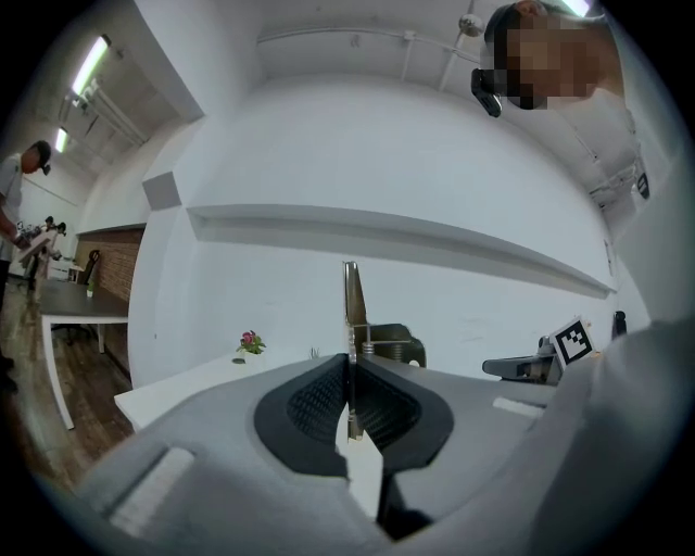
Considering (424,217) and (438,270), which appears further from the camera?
(438,270)

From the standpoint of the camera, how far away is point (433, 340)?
735mm

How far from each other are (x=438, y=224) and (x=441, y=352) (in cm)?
63.2

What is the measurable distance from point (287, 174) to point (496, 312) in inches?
54.03

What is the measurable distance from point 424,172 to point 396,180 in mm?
174

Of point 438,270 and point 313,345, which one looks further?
point 438,270

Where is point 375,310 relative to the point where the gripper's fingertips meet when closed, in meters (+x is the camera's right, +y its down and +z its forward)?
(0.123, 0.111, 0.652)

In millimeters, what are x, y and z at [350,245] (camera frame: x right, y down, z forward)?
(14, -149, 815)

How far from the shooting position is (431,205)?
671 mm

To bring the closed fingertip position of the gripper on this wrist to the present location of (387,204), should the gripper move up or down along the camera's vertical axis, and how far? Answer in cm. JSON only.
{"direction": "up", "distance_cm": 36.1}

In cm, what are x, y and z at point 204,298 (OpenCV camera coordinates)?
(-81.5, 12.9, 75.9)

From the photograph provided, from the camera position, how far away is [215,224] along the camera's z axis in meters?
0.836

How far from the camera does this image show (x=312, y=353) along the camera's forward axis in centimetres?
71.7

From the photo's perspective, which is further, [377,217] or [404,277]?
[404,277]

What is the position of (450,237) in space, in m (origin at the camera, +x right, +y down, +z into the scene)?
(0.544, -0.203, 0.776)

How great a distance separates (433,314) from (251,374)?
87.3 centimetres

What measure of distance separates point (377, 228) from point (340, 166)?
35.8 centimetres

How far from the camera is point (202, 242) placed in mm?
816

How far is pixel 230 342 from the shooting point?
722mm

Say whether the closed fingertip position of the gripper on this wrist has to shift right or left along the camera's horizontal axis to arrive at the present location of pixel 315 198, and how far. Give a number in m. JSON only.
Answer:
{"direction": "left", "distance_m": 0.148}

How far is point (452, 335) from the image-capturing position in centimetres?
73.9

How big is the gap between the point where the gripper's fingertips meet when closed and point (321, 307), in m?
0.671

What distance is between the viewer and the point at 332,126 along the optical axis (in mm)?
761

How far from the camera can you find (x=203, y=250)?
0.807 metres

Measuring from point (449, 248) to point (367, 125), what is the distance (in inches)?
33.98
